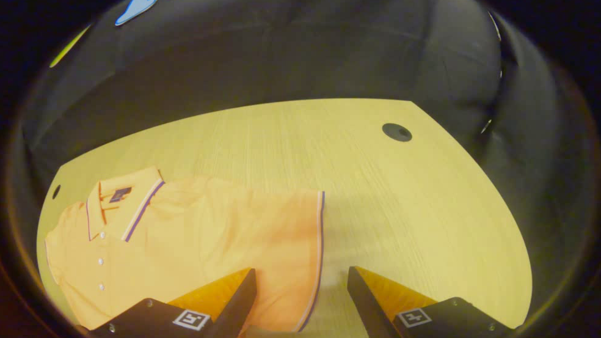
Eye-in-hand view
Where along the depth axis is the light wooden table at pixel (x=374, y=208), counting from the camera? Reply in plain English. The estimated depth of the light wooden table at pixel (x=374, y=208) from the camera is 19.5 centimetres.
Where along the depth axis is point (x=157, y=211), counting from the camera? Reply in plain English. The estimated depth of point (x=157, y=211) from the camera is 19.3 centimetres.
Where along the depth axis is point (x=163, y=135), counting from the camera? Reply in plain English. The estimated depth of point (x=163, y=135) from the camera is 33.8 centimetres.
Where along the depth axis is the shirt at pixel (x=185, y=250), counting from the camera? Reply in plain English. The estimated depth of the shirt at pixel (x=185, y=250) from the camera is 15.8 centimetres.
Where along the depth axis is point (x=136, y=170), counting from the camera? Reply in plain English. The estimated depth of point (x=136, y=170) from the camera is 25.8 centimetres.
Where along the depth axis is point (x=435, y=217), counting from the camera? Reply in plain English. The estimated depth of point (x=435, y=217) from the camera is 17.9 centimetres.
